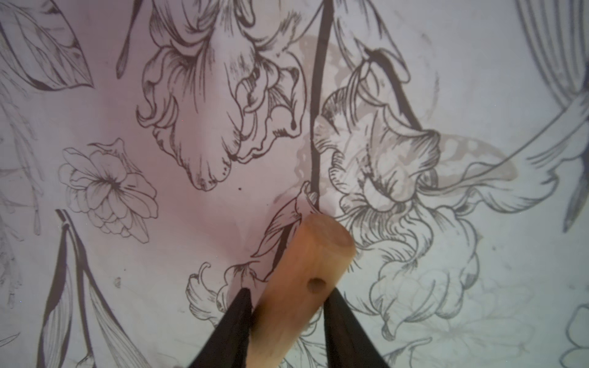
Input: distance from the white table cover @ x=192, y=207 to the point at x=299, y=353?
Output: 9.6 centimetres.
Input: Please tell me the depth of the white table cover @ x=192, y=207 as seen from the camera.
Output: 10.7 centimetres.
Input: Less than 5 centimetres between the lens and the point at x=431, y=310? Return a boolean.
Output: False
